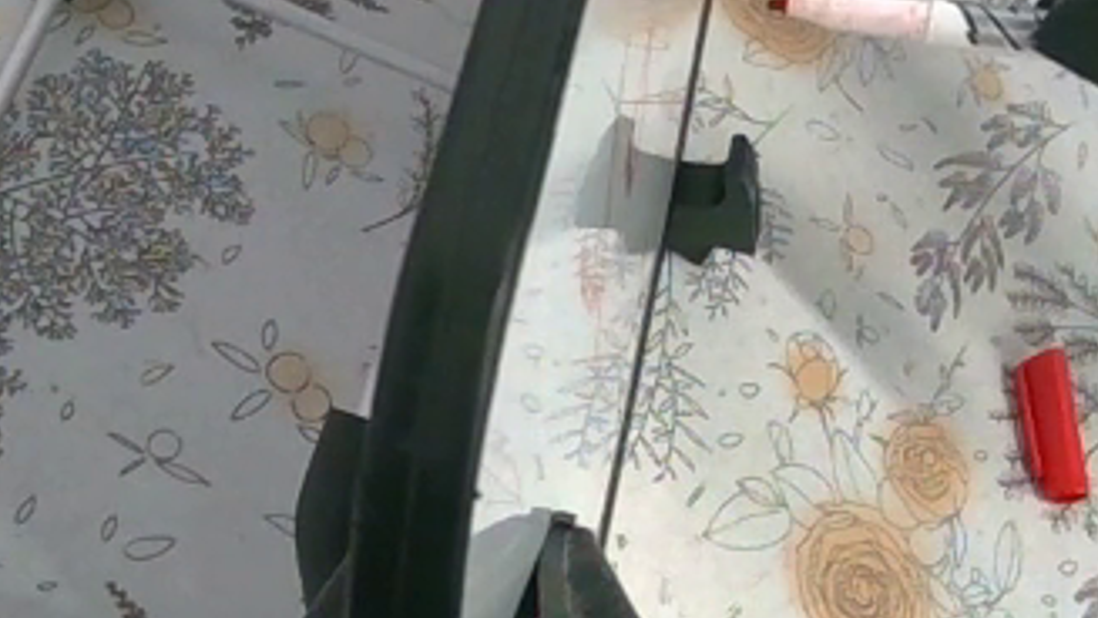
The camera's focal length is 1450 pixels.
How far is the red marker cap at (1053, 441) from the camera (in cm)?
38.5
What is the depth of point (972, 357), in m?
0.387
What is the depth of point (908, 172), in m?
0.405
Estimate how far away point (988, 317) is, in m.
0.396
